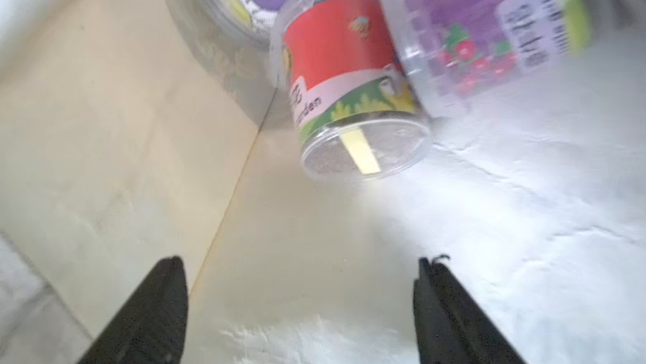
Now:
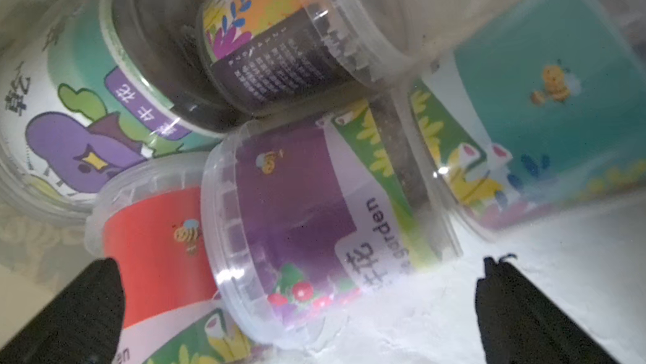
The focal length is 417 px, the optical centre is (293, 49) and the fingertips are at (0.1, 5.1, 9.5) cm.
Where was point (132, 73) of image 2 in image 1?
out of view
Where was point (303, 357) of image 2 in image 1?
[448, 154]
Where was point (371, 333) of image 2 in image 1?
[515, 132]
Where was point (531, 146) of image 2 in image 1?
out of view
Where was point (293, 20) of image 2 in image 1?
out of view
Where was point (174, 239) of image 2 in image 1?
[349, 28]
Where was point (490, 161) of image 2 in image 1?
out of view
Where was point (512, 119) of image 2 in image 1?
out of view
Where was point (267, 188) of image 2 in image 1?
out of view
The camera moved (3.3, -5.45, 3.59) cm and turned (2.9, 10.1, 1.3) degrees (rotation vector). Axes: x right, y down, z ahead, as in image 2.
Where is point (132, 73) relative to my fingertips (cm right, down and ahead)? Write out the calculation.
Same point in image 1: out of view, so can't triangulate
Depth ≈ 13.4 cm
Right of the camera = (x - centre x) * depth / focal length = (132 - 293) * 13.4 / 417 = -5.2 cm
Down from the camera = (y - centre y) * depth / focal length = (73 - 49) * 13.4 / 417 = 0.8 cm
Offset = (right, down, depth) - fingertips = (-5.2, 0.8, 13.4) - (0.1, 5.1, 9.5) = (-5.3, -4.3, 3.9) cm
Is that point where the fingertips would close? no
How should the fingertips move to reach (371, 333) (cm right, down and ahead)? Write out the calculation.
Same point in image 1: (515, 132)
Lens distortion: small
Corrected for the turn = (515, 132) rotated by (-2.9, -10.1, -1.3) degrees = (432, 143)
Parallax in y = 143 - 333 = -190 px
Pixels from centre = 143 - 49 = 94 px
Depth = (focal length * move down - pixels from centre * move ahead) / parallax = (417 * (-5.45) - 94 * 3.59) / (-190) = (-2272.65 - 337.46) / (-190) = -2610.11 / (-190) = 13.7 cm
Right of the camera ≈ 2.6 cm
Down from the camera ≈ 8.7 cm
Offset = (right, down, depth) - fingertips = (2.6, 8.7, 13.7) - (0.1, 5.1, 9.5) = (2.5, 3.6, 4.2) cm
Is that point where the fingertips would close? no
